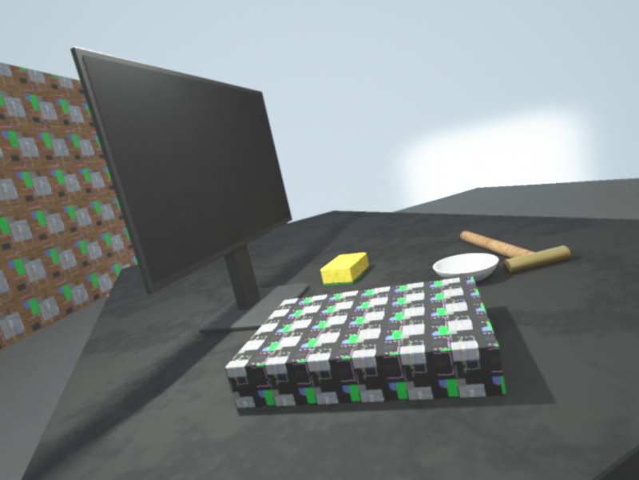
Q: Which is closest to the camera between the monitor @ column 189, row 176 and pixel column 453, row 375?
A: Of the monitor @ column 189, row 176 and pixel column 453, row 375, the one in front from the camera's view is pixel column 453, row 375.
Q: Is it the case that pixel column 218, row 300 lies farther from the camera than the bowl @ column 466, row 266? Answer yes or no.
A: yes
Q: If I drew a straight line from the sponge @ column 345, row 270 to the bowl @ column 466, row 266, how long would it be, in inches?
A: Straight-line distance, the sponge @ column 345, row 270 to the bowl @ column 466, row 266: 9.6 in.
